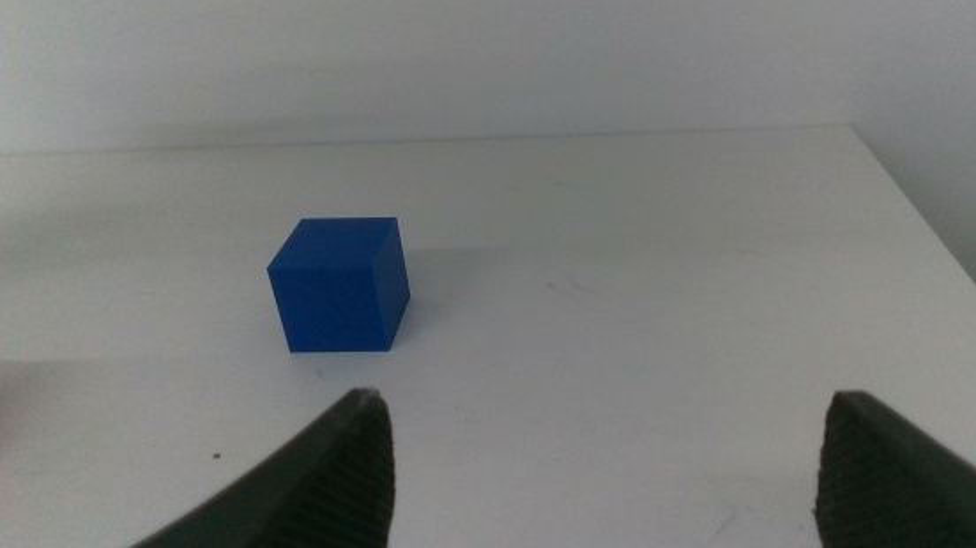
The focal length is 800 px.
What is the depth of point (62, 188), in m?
0.594
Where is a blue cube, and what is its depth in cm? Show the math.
Location: (340, 285)
Edges: (271, 286), (407, 283)
Span in pixels = sqrt((407 - 271)**2 + (286 - 283)**2) = 136 px
Actual span ~ 7.0 cm
Distance from the camera = focal length * actual span / span in pixels = 800 * 7.0 / 136 = 41.2 cm
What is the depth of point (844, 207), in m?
0.527
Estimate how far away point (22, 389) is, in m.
0.393
